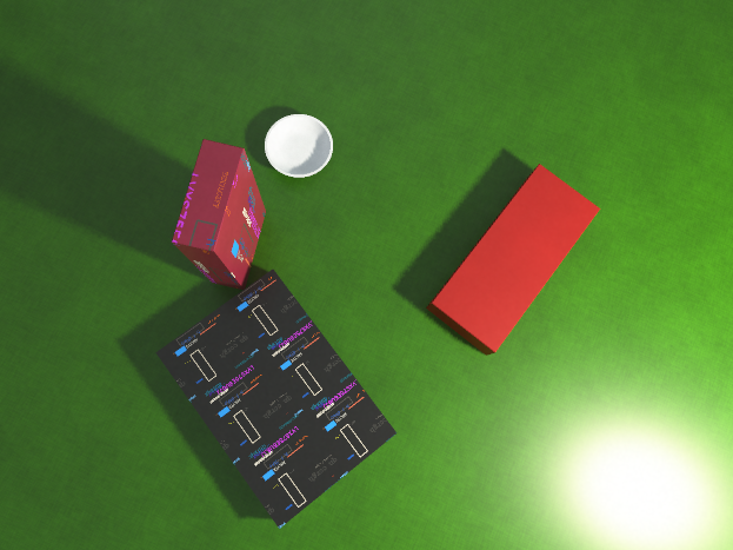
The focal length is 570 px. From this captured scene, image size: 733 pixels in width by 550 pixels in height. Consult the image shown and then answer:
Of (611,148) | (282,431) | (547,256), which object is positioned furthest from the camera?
(611,148)

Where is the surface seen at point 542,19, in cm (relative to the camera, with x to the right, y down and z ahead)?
(23.6, -34.1, 76.6)

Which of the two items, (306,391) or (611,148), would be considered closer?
(306,391)

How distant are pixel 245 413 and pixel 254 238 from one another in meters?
0.195

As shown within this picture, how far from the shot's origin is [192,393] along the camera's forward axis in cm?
60.3

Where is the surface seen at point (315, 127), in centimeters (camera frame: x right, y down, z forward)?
(-6.2, -18.0, 69.9)

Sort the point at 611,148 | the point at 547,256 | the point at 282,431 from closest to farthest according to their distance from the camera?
the point at 282,431 < the point at 547,256 < the point at 611,148

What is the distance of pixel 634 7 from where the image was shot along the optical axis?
778 millimetres

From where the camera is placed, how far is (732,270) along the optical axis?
2.310 feet

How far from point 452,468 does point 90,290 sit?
1.500 feet

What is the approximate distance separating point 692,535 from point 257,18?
0.807 metres

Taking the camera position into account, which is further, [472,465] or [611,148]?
[611,148]

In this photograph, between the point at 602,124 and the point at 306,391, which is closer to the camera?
the point at 306,391

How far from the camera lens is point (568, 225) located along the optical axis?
0.663 meters

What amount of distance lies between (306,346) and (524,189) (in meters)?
0.311

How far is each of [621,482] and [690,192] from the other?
0.368m

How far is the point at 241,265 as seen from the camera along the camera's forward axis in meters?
0.616

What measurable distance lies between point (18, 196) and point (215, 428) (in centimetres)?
36.5

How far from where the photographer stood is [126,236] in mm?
668

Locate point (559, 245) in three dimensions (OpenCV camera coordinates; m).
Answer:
(0.222, -0.034, 0.657)

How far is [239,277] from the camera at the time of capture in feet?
2.025

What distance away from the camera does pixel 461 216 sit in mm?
698

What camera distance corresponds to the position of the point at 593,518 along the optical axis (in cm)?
63.1
